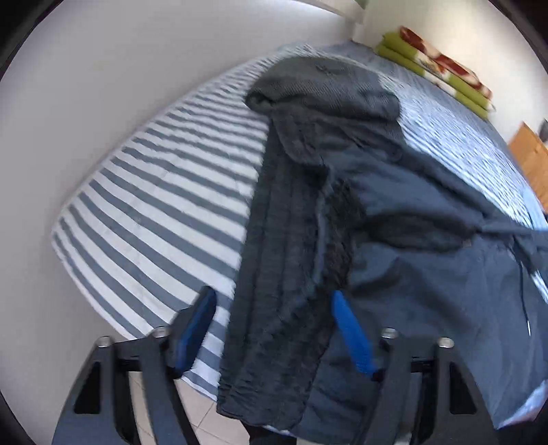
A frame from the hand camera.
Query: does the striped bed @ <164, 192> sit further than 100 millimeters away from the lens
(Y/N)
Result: Y
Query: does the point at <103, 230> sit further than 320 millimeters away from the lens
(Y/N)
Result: N
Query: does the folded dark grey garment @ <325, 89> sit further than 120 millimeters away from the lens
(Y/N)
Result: Y
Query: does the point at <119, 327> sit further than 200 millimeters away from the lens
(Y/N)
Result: N
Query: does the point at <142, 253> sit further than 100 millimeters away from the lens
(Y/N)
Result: Y
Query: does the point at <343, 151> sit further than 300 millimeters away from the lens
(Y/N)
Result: N
